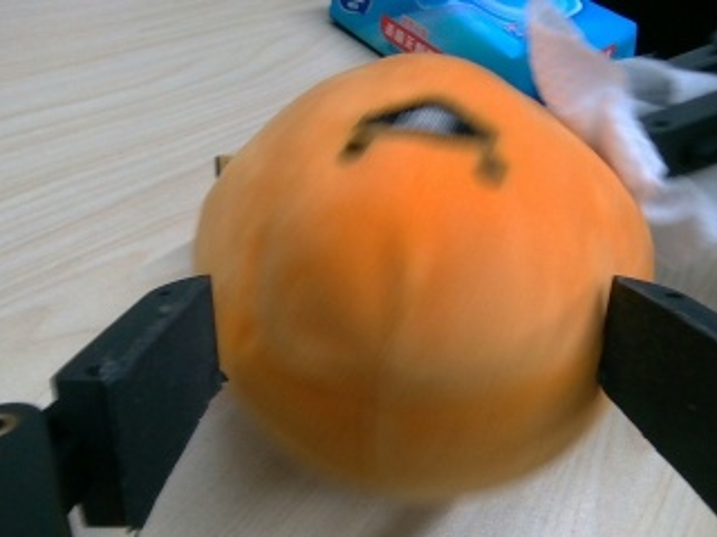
- the point at (377,74)-the point at (142,515) closer to camera: The point at (142,515)
- extra camera distance the point at (713,112) compared to the point at (346,153): 2.1cm
- lens-to-point at (485,359) distance: 7.9cm
- camera-to-point at (691,392) distance: 7.3cm
- distance from the point at (377,74) to the point at (485,359): 6.6cm
- the point at (142,515) to the point at (713,112) dist: 15.5cm
